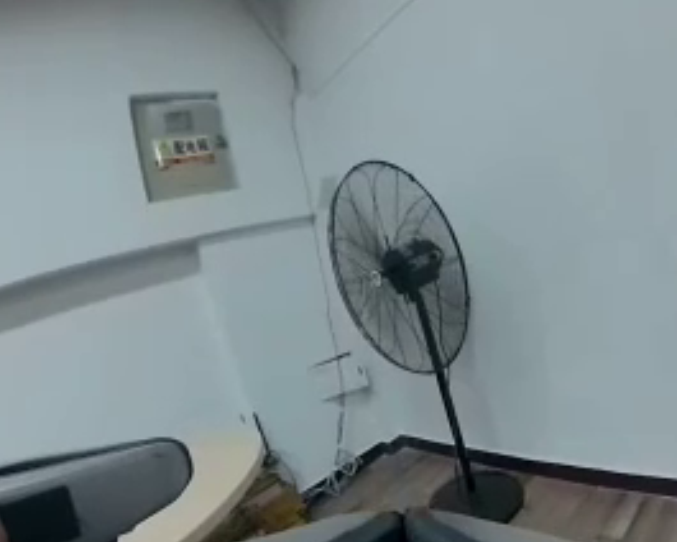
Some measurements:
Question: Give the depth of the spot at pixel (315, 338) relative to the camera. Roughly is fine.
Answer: approx. 2.3 m

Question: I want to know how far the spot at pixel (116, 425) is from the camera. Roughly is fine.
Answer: approx. 1.8 m

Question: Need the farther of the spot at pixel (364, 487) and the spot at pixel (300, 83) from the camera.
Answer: the spot at pixel (300, 83)

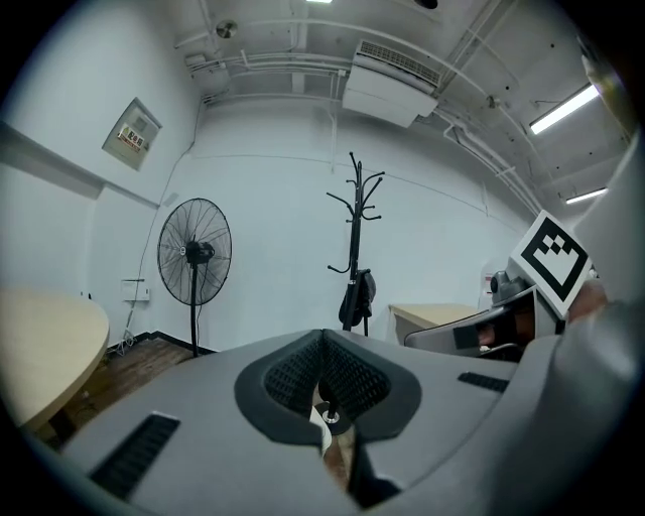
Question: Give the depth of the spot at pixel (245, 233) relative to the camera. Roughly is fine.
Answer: approx. 1.5 m

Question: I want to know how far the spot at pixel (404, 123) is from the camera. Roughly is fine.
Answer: approx. 1.7 m

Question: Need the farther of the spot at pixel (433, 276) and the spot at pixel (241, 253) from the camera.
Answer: the spot at pixel (433, 276)

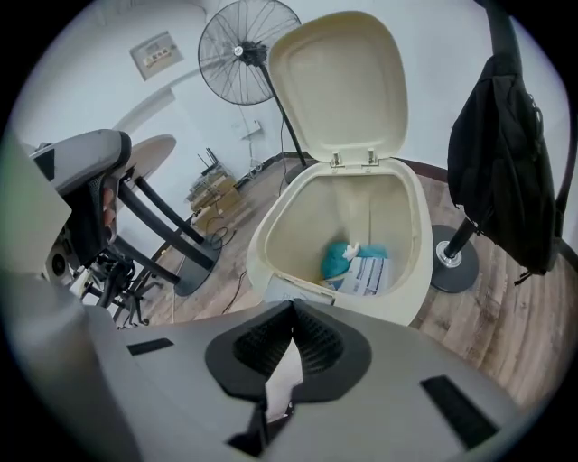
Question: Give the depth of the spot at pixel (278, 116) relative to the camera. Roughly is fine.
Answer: approx. 1.4 m

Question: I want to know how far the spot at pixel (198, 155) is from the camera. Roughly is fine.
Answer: approx. 1.4 m

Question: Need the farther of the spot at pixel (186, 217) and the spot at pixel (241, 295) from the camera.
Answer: the spot at pixel (186, 217)

